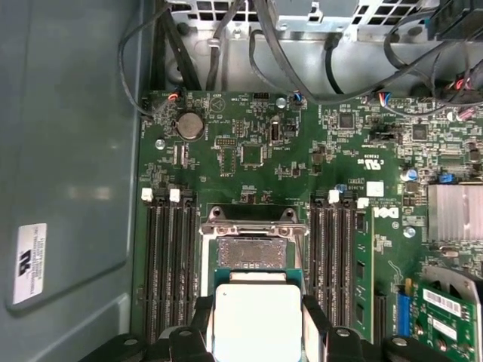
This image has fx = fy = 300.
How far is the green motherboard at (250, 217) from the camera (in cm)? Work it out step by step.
Actual size ≈ 22.5 cm
Edges: (136, 217), (427, 218)
Size in pixels = √((427 − 136)² + (218 − 217)²) = 291 px
Depth = focal length × actual size ÷ size in pixels = 300 × 22.5 ÷ 291 = 23.2 cm
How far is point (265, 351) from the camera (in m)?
0.14
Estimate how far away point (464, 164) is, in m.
0.23
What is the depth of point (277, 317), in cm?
14.5
